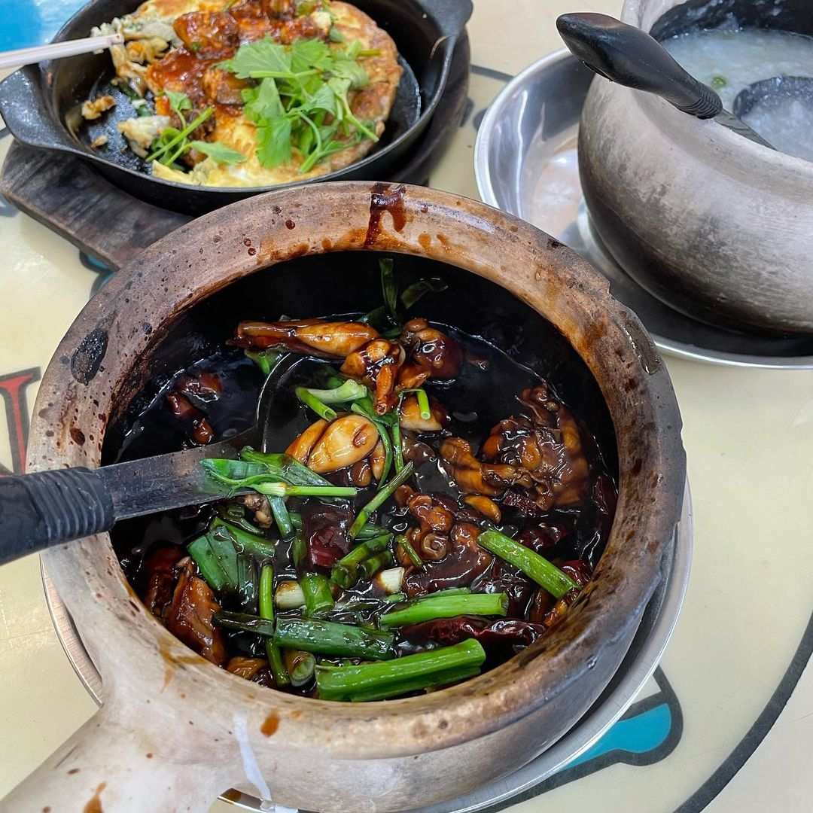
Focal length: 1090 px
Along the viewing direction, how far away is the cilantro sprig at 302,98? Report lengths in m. Somewhere near 0.560 m.
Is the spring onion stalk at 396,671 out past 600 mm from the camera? no
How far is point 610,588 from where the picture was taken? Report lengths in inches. 12.3 in.
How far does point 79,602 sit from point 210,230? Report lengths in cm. 13.2 cm or so.
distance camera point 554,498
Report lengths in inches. It's roughly 15.0 in from the lens.
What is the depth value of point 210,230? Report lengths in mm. The camera is 368 mm from point 210,230.
